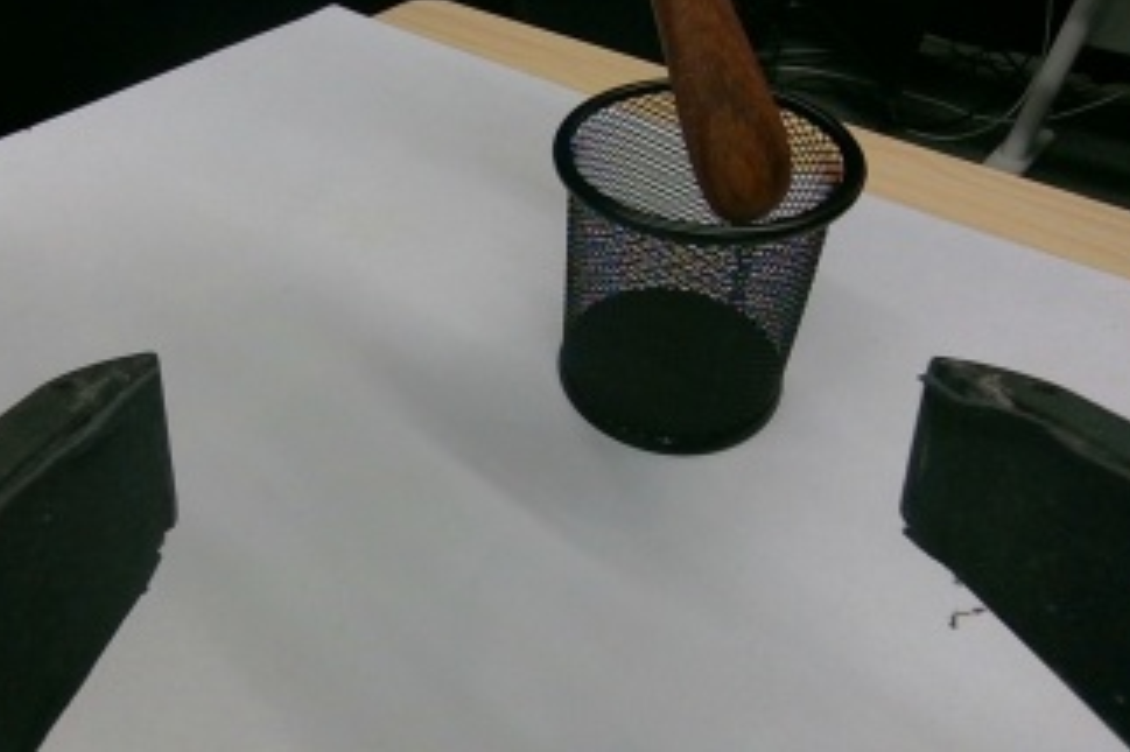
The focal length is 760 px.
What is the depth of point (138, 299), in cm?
34.5
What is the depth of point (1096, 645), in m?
0.067
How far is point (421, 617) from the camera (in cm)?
22.8
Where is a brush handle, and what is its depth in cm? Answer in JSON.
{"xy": [722, 96], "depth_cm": 19.8}
